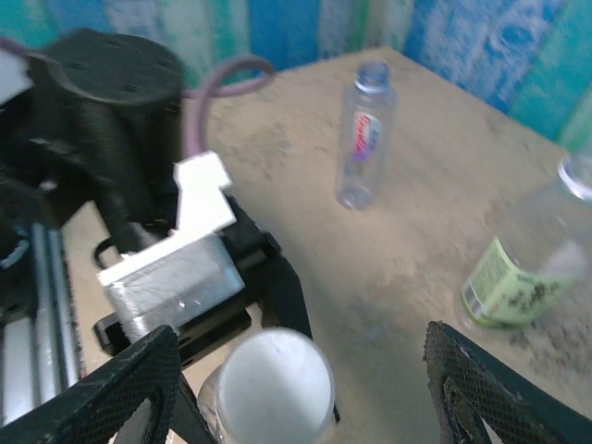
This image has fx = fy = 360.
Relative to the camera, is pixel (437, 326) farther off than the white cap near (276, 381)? No
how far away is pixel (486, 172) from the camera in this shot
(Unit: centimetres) Approximately 52.4 centimetres
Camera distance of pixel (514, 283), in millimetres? Approximately 280 millimetres
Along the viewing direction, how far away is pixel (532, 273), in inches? Approximately 10.5 inches
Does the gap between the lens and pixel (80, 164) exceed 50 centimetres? No
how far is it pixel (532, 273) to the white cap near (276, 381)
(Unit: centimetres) Approximately 23.7 centimetres
